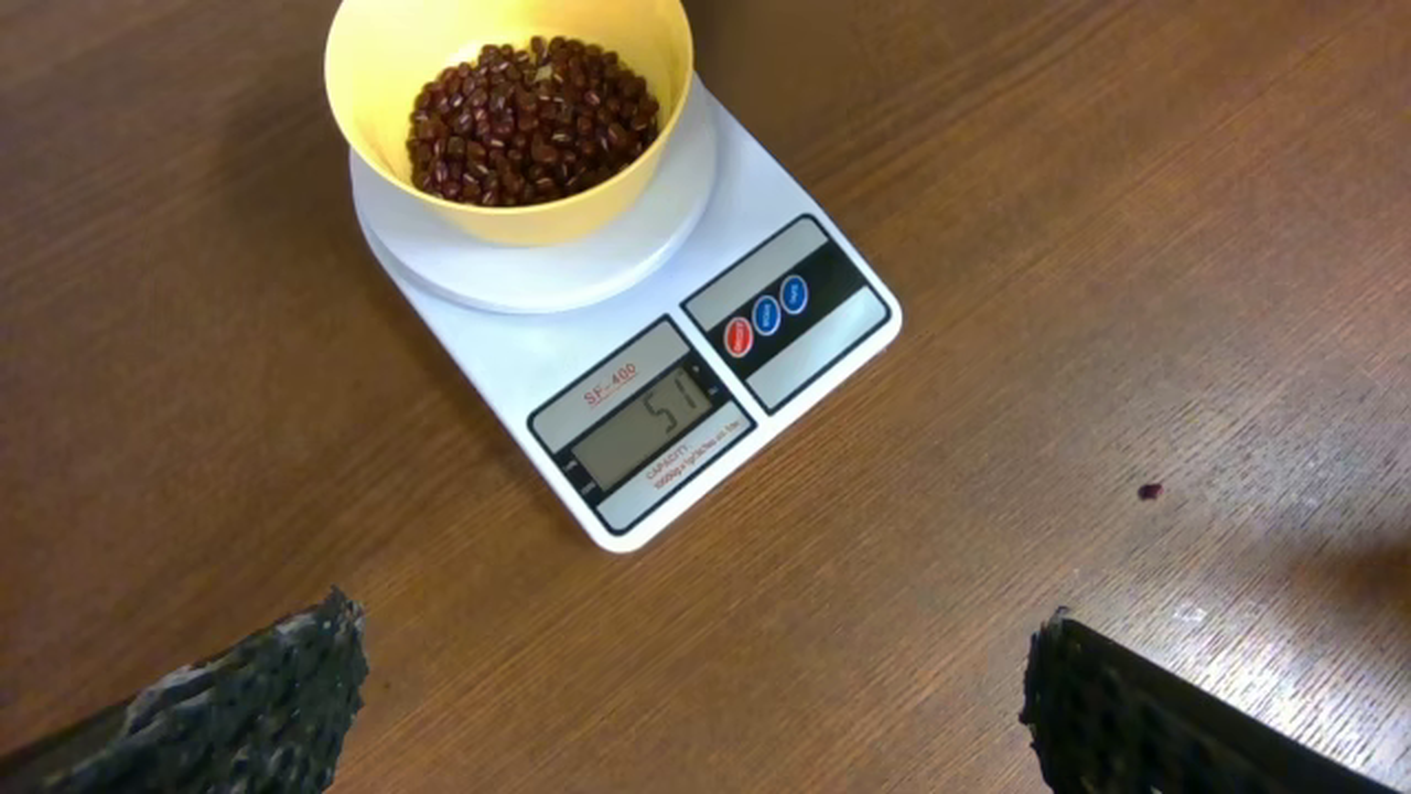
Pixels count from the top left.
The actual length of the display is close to 51 mm.
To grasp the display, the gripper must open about 21 mm.
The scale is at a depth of 274 mm.
